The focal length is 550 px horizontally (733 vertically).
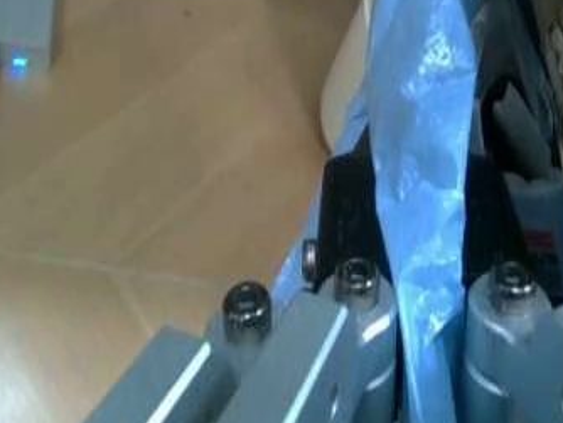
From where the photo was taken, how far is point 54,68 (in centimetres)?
82.2

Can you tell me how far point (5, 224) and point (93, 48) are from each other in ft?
0.748

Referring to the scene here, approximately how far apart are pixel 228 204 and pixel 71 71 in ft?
0.880

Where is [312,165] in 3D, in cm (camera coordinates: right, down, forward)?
(5.3, -5.7, 90.2)

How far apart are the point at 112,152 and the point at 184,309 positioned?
200 mm

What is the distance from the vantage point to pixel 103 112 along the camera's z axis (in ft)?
2.725

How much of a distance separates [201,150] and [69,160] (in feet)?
0.595

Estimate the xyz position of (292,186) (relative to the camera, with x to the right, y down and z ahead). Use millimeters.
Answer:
(19, -31, 881)

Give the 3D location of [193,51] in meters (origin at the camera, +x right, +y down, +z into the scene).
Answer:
(-0.142, -0.196, 0.900)

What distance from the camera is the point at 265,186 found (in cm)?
87.4

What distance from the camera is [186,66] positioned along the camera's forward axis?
0.888 metres

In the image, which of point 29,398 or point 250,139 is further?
point 250,139

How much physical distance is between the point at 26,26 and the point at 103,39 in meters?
0.110

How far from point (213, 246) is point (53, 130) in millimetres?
252

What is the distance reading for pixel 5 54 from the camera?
30.86 inches

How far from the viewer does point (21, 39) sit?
77.3cm

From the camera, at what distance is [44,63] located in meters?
0.800

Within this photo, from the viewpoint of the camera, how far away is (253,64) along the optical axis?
3.046 feet

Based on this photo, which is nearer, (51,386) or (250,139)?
(51,386)

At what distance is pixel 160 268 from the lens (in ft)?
2.628
